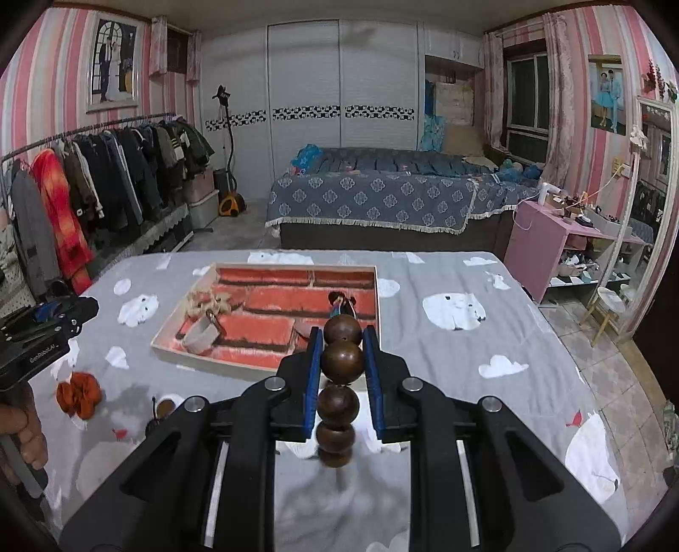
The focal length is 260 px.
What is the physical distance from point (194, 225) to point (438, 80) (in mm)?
3697

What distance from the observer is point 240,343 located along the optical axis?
36.2 centimetres

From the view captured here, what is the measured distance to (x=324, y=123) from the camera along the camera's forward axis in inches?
118.03

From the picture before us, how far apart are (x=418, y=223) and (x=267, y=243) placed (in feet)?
4.590

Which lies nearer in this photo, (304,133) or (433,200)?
(433,200)

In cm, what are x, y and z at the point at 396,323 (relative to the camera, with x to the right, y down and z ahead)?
(8.8, 8.1, 39.1)

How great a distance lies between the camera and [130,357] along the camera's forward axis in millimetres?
314

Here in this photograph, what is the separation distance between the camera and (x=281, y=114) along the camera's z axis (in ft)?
9.544

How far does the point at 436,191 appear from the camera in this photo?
147.2 cm

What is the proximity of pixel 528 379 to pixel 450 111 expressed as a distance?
3.737 meters

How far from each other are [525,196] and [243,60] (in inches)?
139.67

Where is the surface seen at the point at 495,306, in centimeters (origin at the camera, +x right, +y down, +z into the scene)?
(27.5, 6.3, 40.1)

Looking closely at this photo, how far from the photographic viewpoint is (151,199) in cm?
153.5

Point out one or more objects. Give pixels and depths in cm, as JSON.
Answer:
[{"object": "pink side table", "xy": [552, 238], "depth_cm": 117.5}, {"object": "bed", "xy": [374, 191], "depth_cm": 148.3}]

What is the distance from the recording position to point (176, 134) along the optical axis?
1.793 meters

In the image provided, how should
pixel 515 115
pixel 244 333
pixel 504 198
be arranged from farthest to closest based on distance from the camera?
1. pixel 515 115
2. pixel 504 198
3. pixel 244 333

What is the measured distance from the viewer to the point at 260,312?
42.4cm

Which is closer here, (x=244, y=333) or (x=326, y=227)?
(x=244, y=333)
